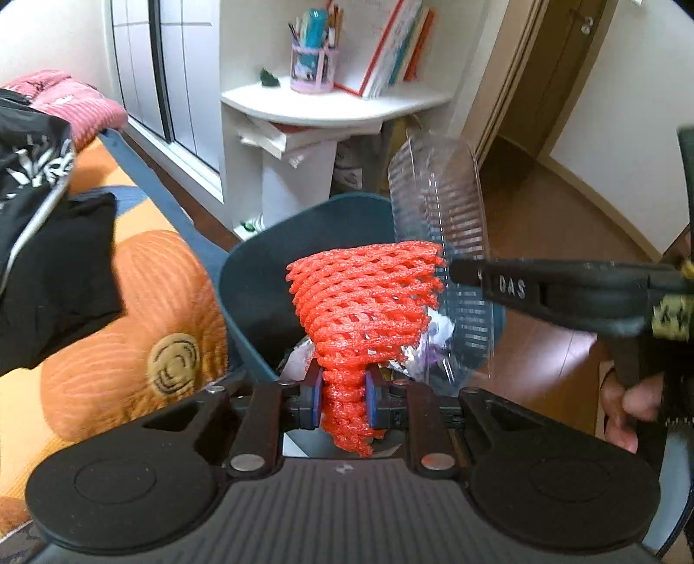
Hey, which is nearer the camera, the dark teal trash bin at (x=256, y=282) or the point at (x=490, y=38)?
Answer:
dark teal trash bin at (x=256, y=282)
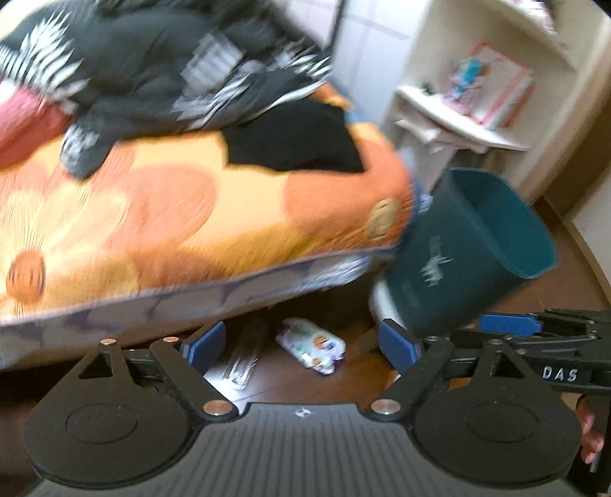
Hey, which is nearer the camera, the bin at (x=470, y=249) or the white printed packet at (x=311, y=346)?
Answer:
bin
